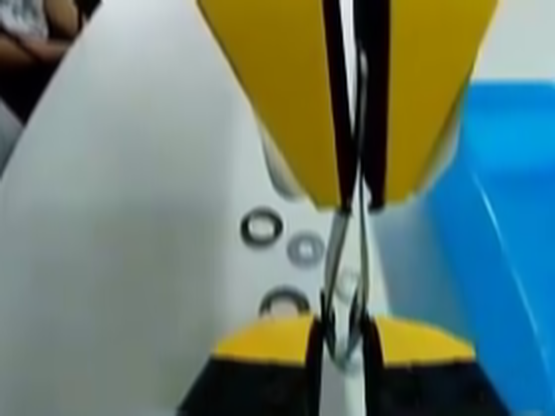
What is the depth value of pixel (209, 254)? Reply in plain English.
Pixel (209, 254) sits 176 mm from the camera.
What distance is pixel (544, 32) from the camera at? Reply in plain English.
Looking through the camera, pixel (544, 32) is about 277 mm away.
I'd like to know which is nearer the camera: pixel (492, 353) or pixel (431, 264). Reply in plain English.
Comparing pixel (492, 353) and pixel (431, 264), the smaller distance from the camera belongs to pixel (492, 353).
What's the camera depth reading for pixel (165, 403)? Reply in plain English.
The scene depth at pixel (165, 403) is 139 mm.
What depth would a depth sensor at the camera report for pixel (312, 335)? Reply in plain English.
The distance between the lens and pixel (312, 335) is 100 mm.
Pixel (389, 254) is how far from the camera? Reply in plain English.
The camera's distance to pixel (389, 254) comes out to 172 mm.
